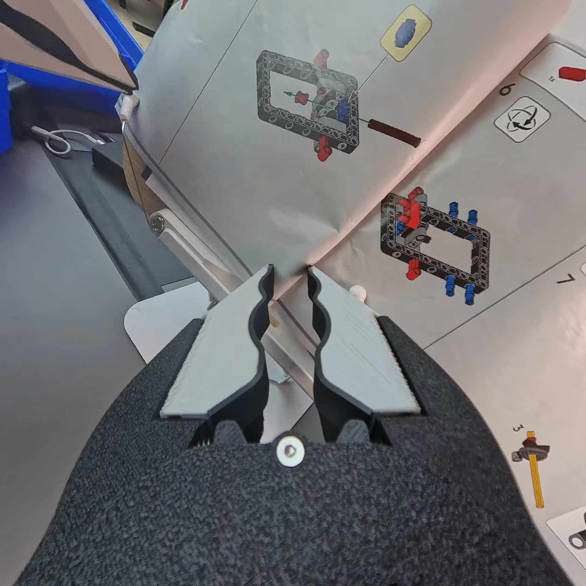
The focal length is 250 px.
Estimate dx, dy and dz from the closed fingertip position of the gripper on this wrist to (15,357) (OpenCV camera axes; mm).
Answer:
(-240, 70, 60)

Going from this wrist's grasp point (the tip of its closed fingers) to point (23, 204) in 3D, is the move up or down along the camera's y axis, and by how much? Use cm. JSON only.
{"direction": "up", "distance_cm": 8.7}

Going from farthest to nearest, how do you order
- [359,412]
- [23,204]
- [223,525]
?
[23,204] → [359,412] → [223,525]

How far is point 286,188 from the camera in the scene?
14.2 centimetres

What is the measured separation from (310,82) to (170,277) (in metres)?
0.281

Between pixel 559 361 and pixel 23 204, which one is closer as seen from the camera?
pixel 559 361

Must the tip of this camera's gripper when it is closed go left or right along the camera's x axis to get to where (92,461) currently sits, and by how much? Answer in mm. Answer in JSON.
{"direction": "left", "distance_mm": 44}

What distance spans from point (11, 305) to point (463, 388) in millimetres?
366

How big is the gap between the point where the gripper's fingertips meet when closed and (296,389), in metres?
0.229

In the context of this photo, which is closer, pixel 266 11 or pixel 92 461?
pixel 92 461

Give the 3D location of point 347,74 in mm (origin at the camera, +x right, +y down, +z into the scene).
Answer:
(26, -106, 119)

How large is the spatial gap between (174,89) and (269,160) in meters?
0.079

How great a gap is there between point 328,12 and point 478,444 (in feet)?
0.596

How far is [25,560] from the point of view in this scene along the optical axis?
163 mm

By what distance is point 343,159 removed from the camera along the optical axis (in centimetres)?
12.8

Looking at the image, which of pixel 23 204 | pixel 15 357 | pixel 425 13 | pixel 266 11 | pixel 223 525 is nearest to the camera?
pixel 223 525

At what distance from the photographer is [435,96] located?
0.113 meters

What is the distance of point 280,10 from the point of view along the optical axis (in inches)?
4.92

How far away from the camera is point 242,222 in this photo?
15.5cm

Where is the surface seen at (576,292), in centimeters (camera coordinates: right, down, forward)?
(12.3, 0.0, 10.6)

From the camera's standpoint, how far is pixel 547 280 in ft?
0.360

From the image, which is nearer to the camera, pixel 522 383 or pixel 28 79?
pixel 522 383

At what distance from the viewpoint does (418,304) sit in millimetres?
129

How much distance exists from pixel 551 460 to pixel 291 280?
152 mm

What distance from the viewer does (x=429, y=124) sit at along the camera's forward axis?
11.6cm

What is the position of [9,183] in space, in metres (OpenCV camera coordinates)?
(-0.332, -0.128, 0.288)

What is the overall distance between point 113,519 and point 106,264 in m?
0.327
